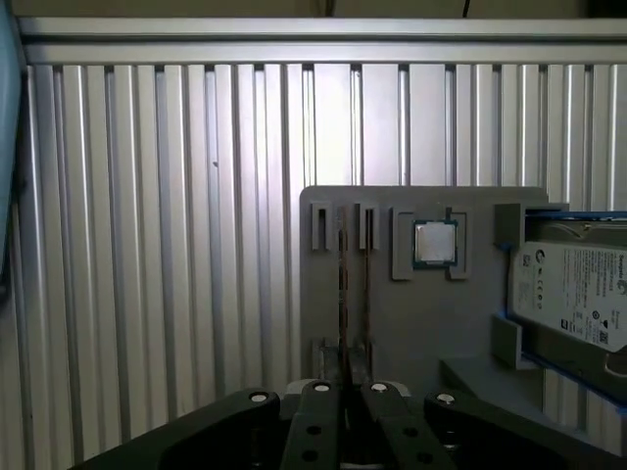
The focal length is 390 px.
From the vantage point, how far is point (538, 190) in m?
0.321

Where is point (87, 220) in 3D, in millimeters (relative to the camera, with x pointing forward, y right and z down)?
(311, -184, -15)

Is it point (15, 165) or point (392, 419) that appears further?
point (15, 165)

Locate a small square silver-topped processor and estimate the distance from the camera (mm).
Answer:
[433, 244], 304 mm

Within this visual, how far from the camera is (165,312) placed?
12.53 inches

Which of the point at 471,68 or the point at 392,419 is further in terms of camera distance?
the point at 471,68

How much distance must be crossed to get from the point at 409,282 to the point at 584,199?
0.170m

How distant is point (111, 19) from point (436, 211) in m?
0.300

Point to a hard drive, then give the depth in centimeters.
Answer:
(573, 295), 24.3 centimeters

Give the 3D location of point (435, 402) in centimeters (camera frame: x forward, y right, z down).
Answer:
(10.0, 3.2, 4.3)

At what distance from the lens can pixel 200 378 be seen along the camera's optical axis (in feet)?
1.057

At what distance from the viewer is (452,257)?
0.306m

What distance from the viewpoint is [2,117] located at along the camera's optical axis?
0.903 ft

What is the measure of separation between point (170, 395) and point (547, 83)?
1.352ft

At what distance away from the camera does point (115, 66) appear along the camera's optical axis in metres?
0.307

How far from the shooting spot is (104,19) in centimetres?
30.2

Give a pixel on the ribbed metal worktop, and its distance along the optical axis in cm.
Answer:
(148,246), 31.5 cm

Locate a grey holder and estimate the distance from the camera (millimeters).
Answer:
(411, 334), 319 millimeters

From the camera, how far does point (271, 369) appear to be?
12.75 inches

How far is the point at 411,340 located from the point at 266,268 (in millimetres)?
134
